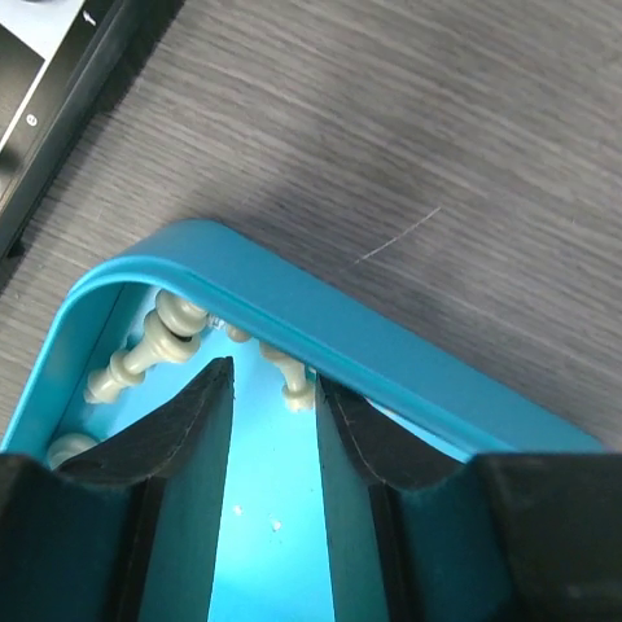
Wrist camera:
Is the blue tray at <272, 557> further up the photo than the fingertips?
No.
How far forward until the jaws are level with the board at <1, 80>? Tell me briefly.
Approximately 2.0 in.
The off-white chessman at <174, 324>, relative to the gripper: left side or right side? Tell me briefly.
My answer: left.
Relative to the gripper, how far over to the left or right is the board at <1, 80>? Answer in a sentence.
My estimate is 2.9 in left.
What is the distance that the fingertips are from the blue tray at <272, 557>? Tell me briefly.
Estimated at 3.7 in.
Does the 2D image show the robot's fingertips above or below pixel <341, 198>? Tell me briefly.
The robot's fingertips appear below pixel <341, 198> in the 2D image.
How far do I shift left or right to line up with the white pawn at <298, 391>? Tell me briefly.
Close to 0.3 in right.
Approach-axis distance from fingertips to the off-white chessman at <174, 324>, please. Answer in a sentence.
The off-white chessman at <174, 324> is 0.4 in ahead.
